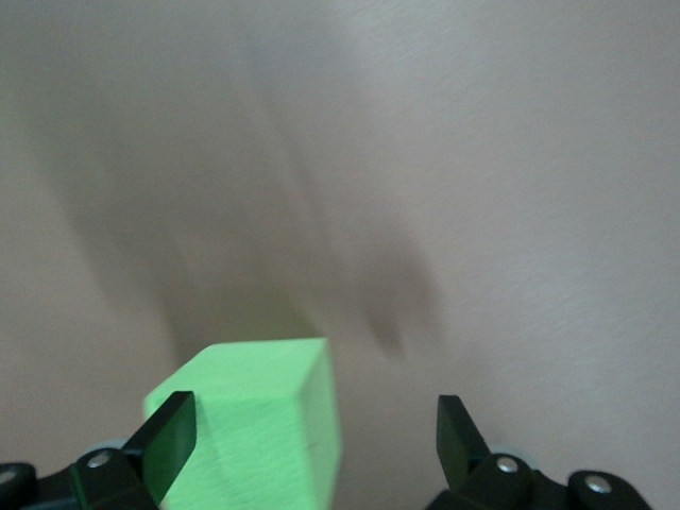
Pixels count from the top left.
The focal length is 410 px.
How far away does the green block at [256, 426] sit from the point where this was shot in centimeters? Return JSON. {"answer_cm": 14.6}
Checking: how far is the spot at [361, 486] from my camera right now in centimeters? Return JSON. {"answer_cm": 20.6}
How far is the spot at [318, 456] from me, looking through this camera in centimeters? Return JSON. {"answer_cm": 16.2}
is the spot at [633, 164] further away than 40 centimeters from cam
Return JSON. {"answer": false}
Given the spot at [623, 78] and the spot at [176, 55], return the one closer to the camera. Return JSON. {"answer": "spot at [623, 78]"}
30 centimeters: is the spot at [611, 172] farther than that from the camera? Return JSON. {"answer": false}
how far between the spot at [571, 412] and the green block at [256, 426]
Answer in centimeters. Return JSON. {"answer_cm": 14.0}
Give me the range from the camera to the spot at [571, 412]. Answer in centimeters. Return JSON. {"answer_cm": 18.5}
